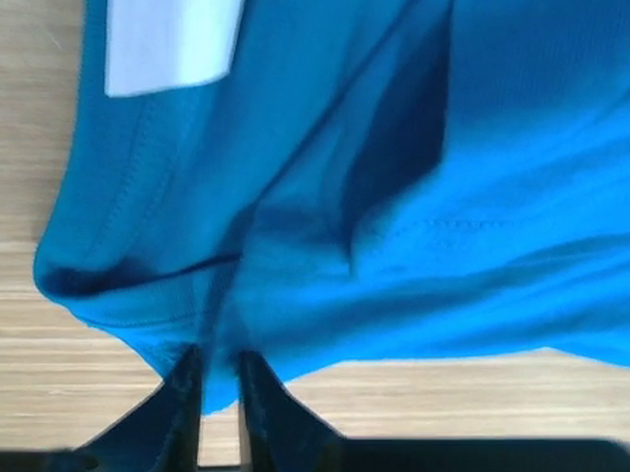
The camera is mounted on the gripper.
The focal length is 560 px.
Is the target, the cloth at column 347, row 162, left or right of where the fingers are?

right

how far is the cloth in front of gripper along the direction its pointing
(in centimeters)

1.3

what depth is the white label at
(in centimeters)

8.2

